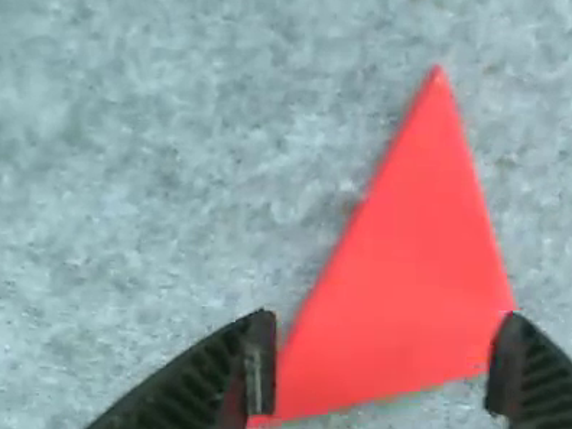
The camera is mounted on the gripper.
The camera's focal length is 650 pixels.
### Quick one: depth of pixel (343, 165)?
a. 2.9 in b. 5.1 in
b.

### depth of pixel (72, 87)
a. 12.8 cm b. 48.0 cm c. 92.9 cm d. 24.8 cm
a.

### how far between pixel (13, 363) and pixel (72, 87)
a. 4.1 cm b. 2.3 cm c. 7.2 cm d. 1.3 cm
c.

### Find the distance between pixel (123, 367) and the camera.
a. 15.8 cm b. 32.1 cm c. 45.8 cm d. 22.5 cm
a.

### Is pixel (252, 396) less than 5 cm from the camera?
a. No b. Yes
a.

